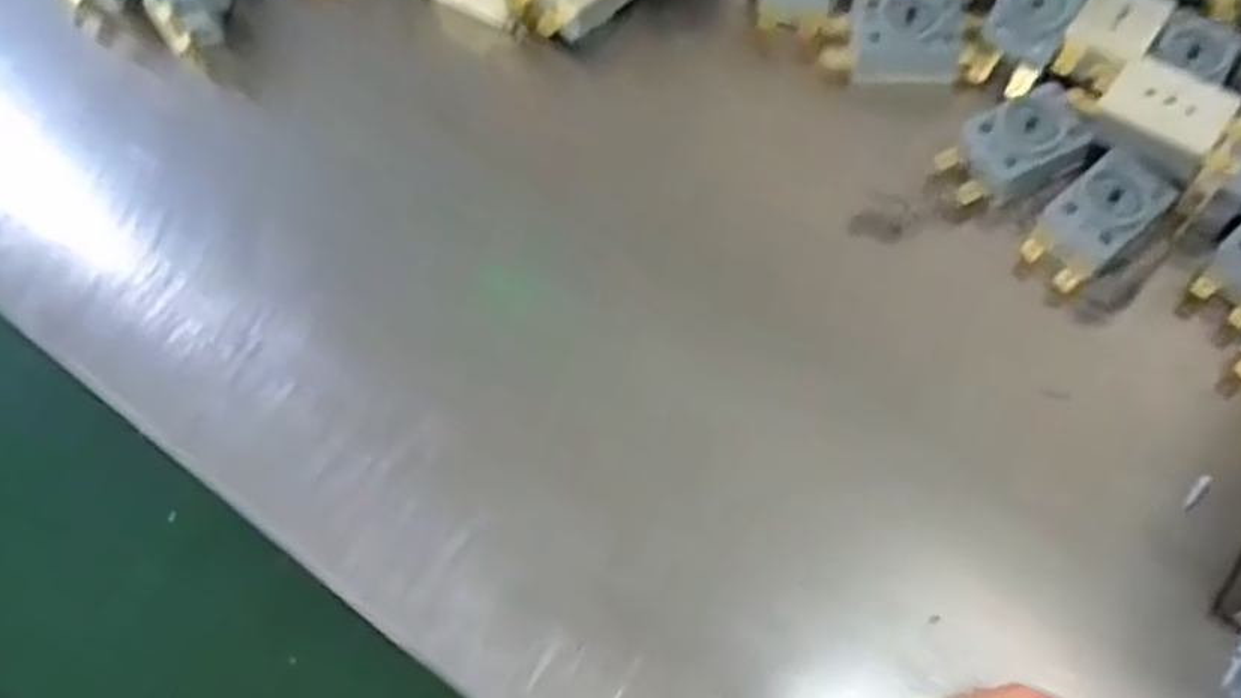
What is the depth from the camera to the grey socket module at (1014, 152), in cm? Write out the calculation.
Edges: (956, 201), (1091, 126)
Real span across the view: about 5.2 cm
Span in the image = sqrt((1091 - 956)^2 + (201 - 126)^2) = 154 px
Focal length: about 1080 px
Depth = focal length * real span / span in the image = 1080 * 5.2 / 154 = 36.5 cm
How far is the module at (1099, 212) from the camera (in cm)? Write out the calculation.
Edges: (1024, 262), (1141, 158)
Real span across the view: about 5.2 cm
Span in the image = sqrt((1141 - 1024)^2 + (262 - 158)^2) = 157 px
Depth = focal length * real span / span in the image = 1080 * 5.2 / 157 = 35.8 cm
